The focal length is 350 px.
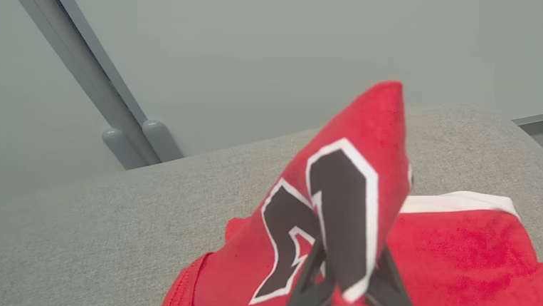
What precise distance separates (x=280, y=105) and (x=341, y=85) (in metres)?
0.12

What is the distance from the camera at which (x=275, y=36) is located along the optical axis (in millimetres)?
597

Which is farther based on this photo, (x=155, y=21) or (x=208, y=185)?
(x=155, y=21)

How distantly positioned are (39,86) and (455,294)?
684 mm

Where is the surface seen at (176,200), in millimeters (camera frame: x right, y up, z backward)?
(-83, -43, -331)

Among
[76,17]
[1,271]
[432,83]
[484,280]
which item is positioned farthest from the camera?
[432,83]

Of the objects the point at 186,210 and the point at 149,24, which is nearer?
the point at 186,210

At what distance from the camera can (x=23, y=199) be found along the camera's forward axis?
403mm

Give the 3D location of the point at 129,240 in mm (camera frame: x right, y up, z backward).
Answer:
(-113, -71, -303)

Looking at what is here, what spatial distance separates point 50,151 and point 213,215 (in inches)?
21.72

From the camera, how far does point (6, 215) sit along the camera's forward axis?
37.8cm

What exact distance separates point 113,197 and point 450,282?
12.02 inches

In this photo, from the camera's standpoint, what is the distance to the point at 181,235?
0.29 meters

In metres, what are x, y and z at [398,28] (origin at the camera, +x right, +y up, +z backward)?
(0.209, 0.206, -0.587)

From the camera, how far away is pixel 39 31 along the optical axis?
592mm

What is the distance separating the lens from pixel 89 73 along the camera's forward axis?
64.0cm

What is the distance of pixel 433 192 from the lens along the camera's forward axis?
0.869ft

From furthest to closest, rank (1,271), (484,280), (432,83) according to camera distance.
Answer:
(432,83) > (1,271) > (484,280)

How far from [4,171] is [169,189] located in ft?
1.86

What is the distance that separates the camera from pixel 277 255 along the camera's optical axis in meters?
0.13

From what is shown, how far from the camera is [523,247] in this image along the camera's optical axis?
0.618ft

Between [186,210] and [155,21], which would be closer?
[186,210]

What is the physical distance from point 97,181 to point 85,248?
10.4 centimetres
